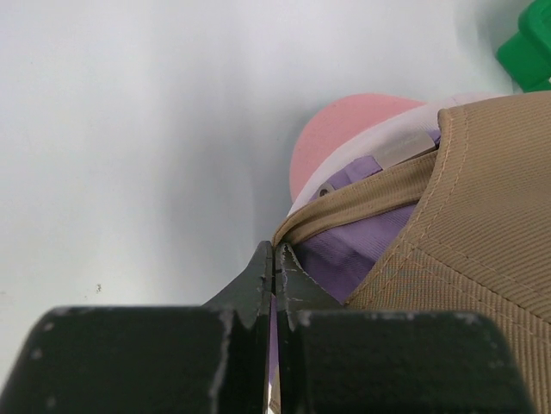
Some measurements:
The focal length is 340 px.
Distance of the surface at (x=376, y=30) from camera < 40 centimeters?
Options: Yes | No
Yes
How far off is the surface at (x=111, y=78) from the lavender cap located at (x=344, y=251)?
Options: 58.7 centimeters | 234.7 centimeters | 29.3 centimeters | 117.4 centimeters
29.3 centimeters
Distance of the tan cap located at (x=482, y=198) from the lens?
Options: 20.2 centimeters | 11.7 centimeters
11.7 centimeters
In this picture, how far from the camera is the lavender cap located at (x=344, y=251)?
Options: 30.0 centimeters | 14.2 centimeters
14.2 centimeters
If you stretched a string from the tan cap located at (x=482, y=198) straight to the surface at (x=303, y=90), how long would it be?
Options: 24.1 centimeters | 45.9 centimeters
24.1 centimeters
Give me the range from the camera to the surface at (x=65, y=114).
Options: 15.6 centimeters | 7.7 centimeters | 31.5 centimeters
31.5 centimeters
